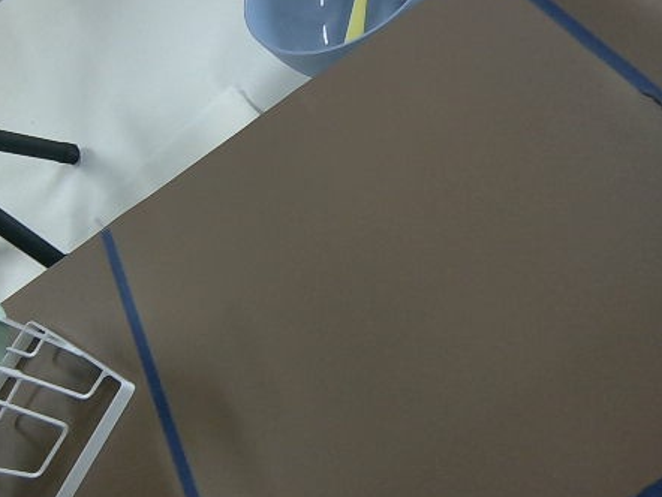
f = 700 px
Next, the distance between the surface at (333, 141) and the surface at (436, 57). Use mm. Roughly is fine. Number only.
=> 102
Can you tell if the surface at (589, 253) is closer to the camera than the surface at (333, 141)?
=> Yes
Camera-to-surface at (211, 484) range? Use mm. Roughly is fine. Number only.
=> 458
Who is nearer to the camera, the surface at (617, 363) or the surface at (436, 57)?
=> surface at (617, 363)
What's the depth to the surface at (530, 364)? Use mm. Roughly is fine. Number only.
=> 408
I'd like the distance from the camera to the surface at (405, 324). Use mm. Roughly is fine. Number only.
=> 452
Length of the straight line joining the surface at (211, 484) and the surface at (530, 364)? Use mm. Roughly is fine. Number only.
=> 220
